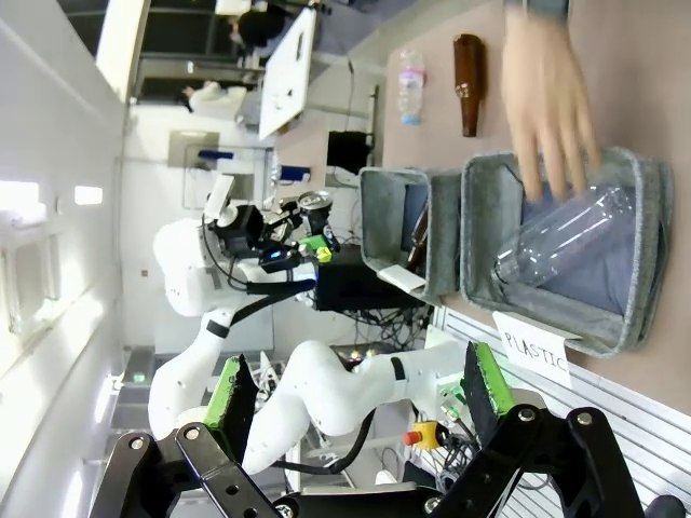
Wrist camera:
- depth gap the spot at pixel (x=121, y=284) vs the spot at pixel (x=102, y=246): 886 mm
- depth gap the spot at pixel (x=373, y=227) vs the spot at pixel (x=482, y=159): 377 mm
- depth gap the spot at pixel (x=138, y=114) vs the spot at pixel (x=532, y=218): 4030 mm
